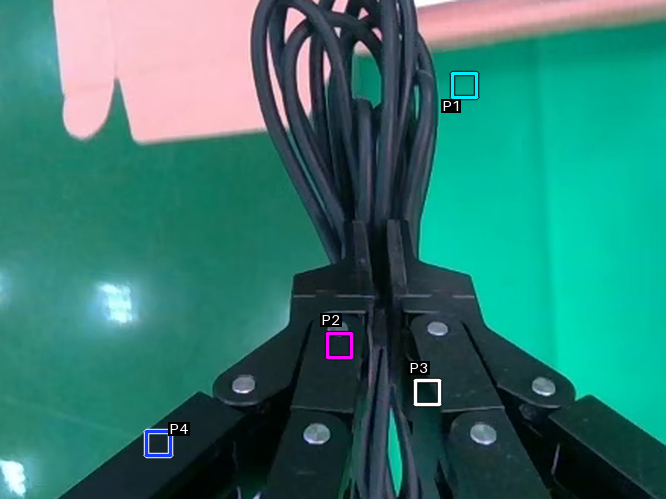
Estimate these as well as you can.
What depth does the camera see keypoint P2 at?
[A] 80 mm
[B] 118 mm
B

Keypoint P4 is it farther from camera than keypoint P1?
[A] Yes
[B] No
B

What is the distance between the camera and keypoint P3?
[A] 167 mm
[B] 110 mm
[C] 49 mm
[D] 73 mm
B

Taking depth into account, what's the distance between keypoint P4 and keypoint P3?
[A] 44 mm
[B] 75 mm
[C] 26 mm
A

